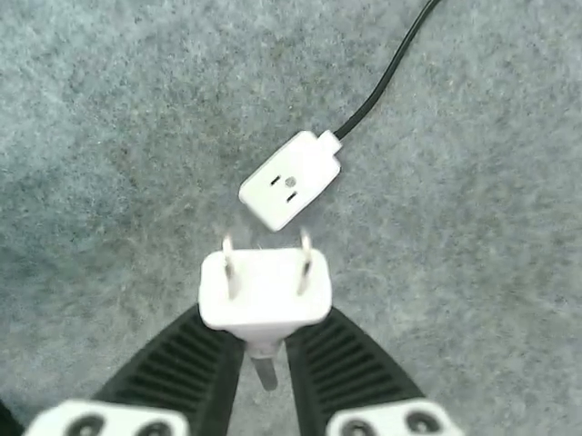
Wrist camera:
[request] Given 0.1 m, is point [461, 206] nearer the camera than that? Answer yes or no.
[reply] no
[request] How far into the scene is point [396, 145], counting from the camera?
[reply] 0.228 m, roughly.
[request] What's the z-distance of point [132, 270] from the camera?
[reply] It's 0.232 m away.
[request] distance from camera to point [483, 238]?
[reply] Its depth is about 0.246 m.
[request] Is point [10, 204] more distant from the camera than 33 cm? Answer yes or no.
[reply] no
